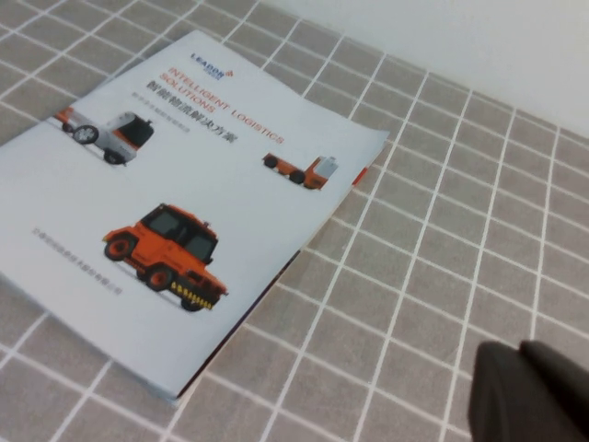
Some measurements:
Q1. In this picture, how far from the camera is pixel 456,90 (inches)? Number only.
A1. 22.8

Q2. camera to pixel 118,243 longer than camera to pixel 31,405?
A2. yep

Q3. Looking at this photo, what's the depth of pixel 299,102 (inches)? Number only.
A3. 19.9

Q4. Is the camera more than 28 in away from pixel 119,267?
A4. nope

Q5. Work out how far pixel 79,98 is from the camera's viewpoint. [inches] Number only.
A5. 17.3

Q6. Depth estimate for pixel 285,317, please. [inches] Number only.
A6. 14.3

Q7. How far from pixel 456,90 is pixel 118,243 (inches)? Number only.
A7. 15.2

